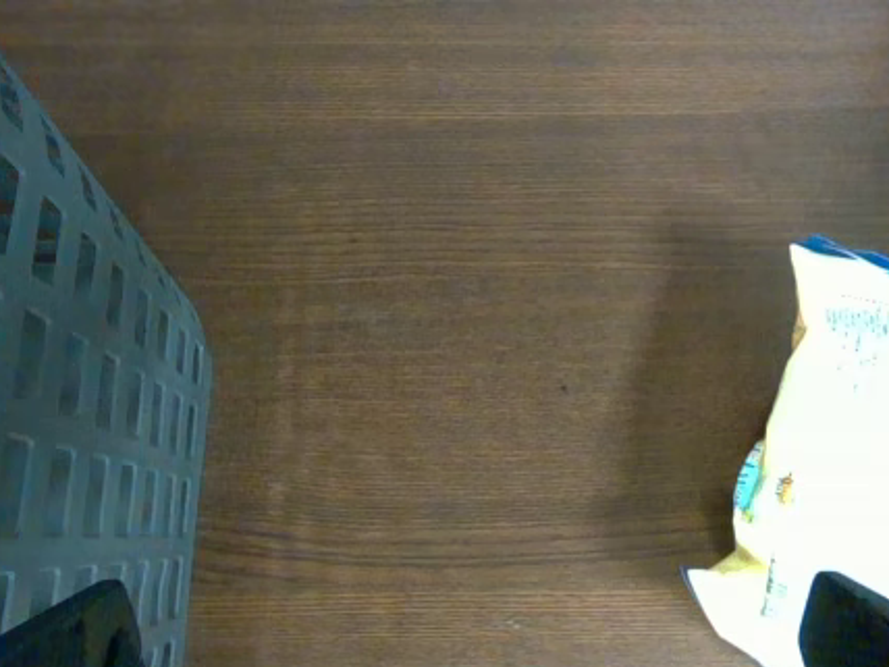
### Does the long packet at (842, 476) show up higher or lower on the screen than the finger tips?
higher

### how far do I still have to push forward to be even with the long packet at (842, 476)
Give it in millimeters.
189

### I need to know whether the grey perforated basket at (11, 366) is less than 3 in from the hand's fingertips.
no

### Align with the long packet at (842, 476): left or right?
right

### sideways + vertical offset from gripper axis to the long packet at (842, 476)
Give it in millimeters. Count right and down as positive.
[171, 107]

